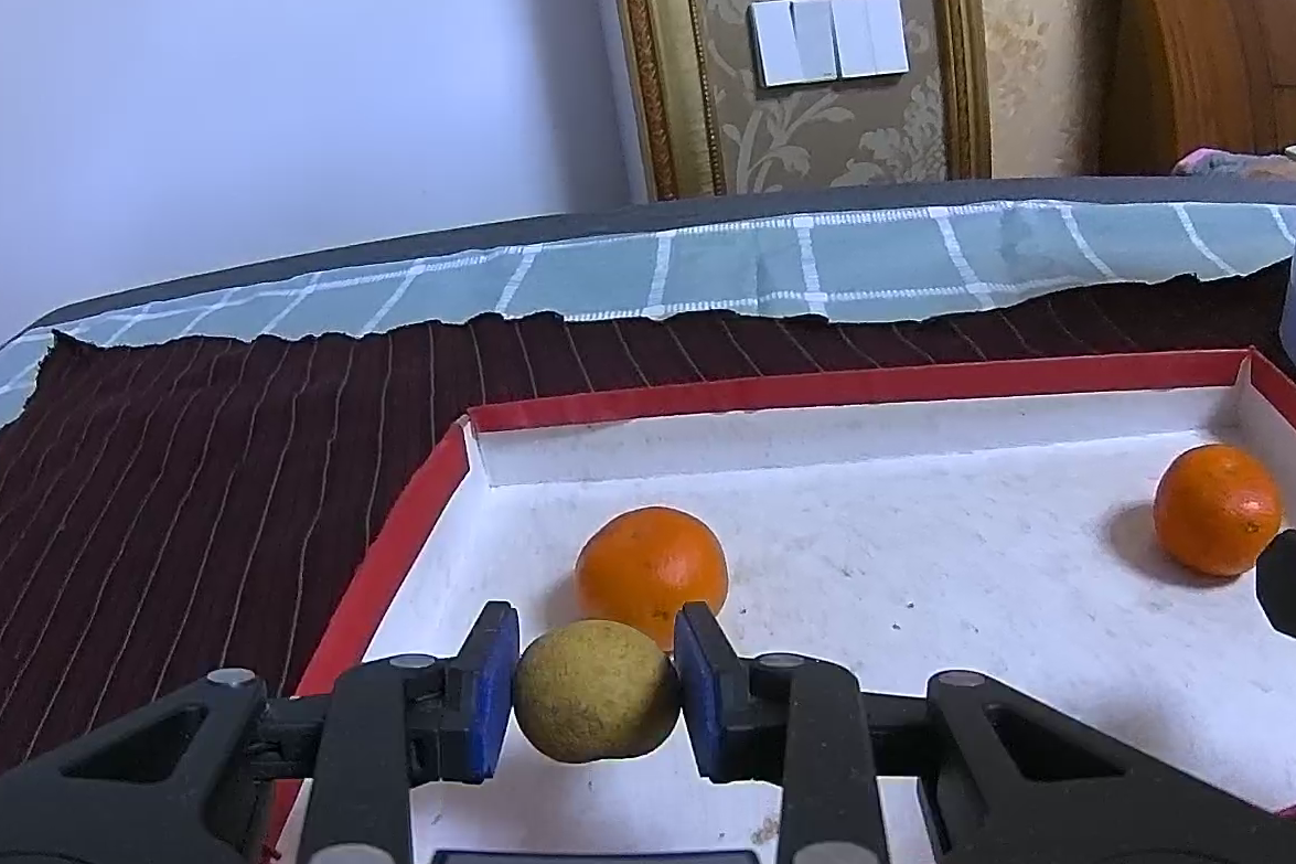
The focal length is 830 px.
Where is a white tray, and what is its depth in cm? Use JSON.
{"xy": [907, 524], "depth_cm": 25.8}
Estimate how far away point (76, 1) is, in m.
0.72
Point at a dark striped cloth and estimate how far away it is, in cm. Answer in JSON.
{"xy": [177, 509], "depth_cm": 34.4}
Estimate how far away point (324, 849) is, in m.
0.06
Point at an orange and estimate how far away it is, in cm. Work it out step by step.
Position in the image: (649, 564)
Opposite edges: (587, 542), (723, 603)
Size in the image = sqrt((723 - 587)^2 + (603 - 542)^2) = 149 px
Physical size: about 4.1 cm
Depth = focal length * physical size / size in the image = 830 * 4.1 / 149 = 22.8 cm
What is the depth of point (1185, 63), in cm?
74.9
